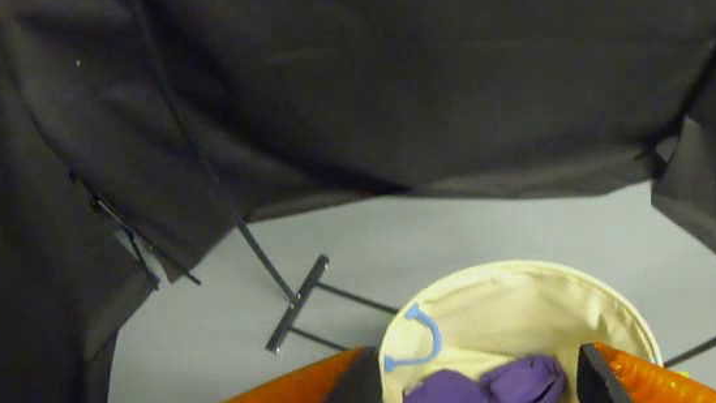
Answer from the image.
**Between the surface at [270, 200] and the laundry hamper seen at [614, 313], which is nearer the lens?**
The laundry hamper seen at [614, 313]

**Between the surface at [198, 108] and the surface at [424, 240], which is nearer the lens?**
The surface at [198, 108]

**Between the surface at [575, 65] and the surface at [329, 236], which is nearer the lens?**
The surface at [575, 65]

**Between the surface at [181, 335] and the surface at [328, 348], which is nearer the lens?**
The surface at [328, 348]

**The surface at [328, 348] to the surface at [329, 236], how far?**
Roughly 13.5 inches

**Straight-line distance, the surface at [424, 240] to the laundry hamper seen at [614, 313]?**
Roughly 24.1 inches

